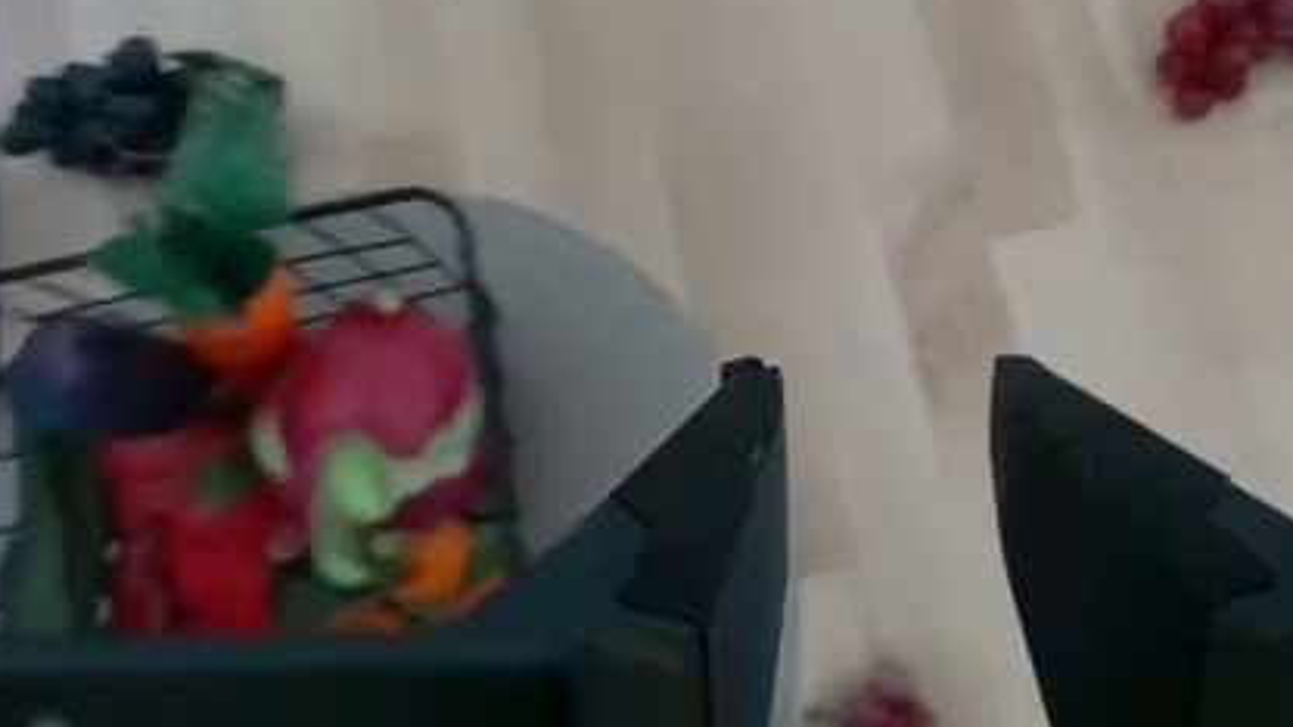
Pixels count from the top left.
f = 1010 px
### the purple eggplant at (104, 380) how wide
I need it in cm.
Probably around 3.6 cm.

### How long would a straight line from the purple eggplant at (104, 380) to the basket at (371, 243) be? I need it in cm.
It comes to 17.7 cm.

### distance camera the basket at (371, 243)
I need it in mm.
477 mm from the camera.

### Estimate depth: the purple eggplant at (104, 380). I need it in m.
It's about 0.306 m away.

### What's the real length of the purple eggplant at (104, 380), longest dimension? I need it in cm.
Somewhere around 6.8 cm.

